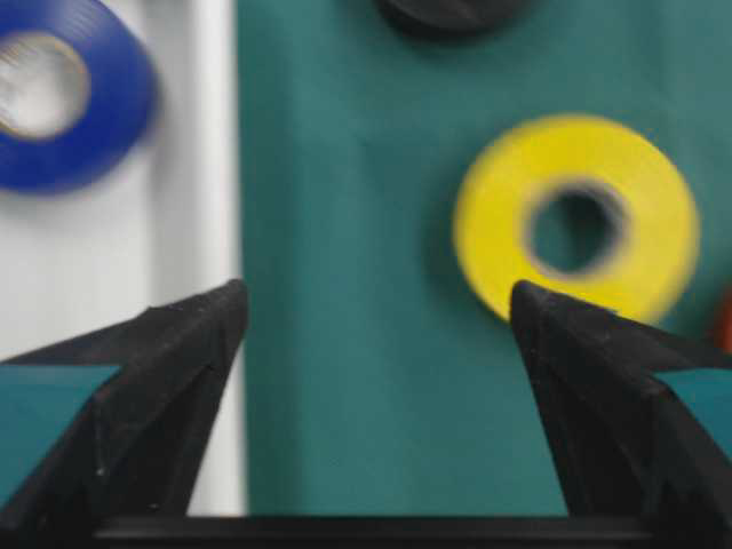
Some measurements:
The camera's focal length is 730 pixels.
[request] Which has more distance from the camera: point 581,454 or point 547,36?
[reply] point 547,36
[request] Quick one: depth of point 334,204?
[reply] 26.1 cm
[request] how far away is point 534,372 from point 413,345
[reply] 11.0 cm
